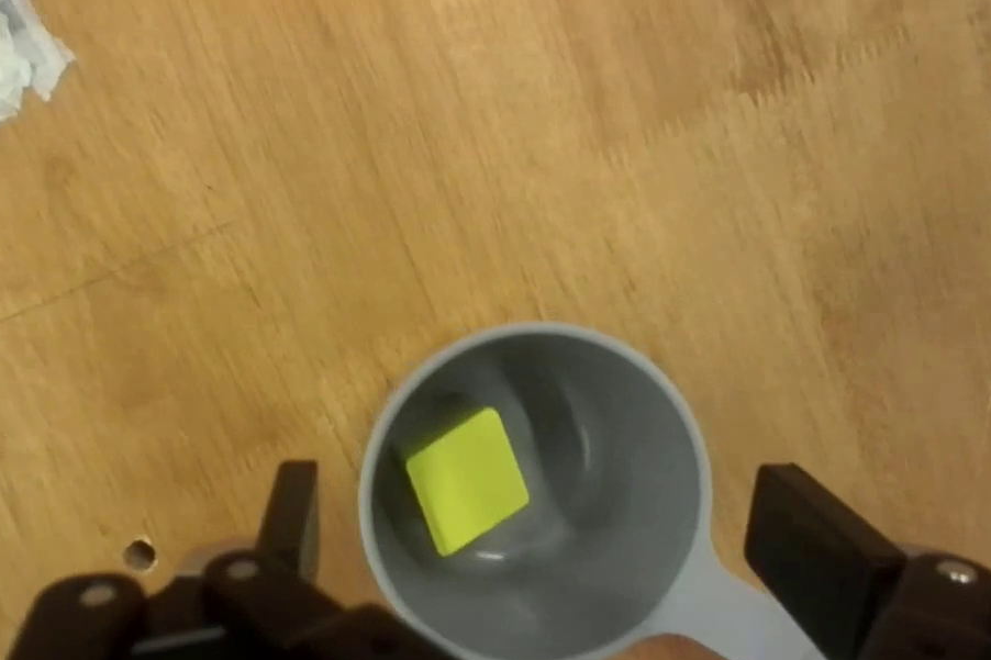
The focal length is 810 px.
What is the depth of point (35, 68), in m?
0.226
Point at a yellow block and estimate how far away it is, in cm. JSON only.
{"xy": [469, 482], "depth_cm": 22.8}
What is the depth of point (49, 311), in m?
0.235
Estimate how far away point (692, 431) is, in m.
0.196
